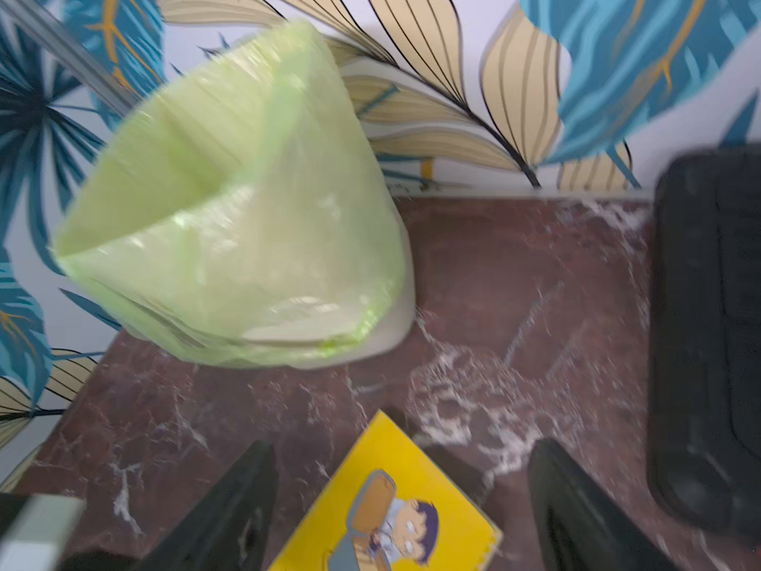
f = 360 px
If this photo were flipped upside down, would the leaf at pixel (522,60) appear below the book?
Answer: yes
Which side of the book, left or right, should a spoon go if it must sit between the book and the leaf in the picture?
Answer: right
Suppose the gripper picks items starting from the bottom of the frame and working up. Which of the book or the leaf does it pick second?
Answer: the leaf
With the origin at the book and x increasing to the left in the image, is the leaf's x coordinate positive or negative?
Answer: negative
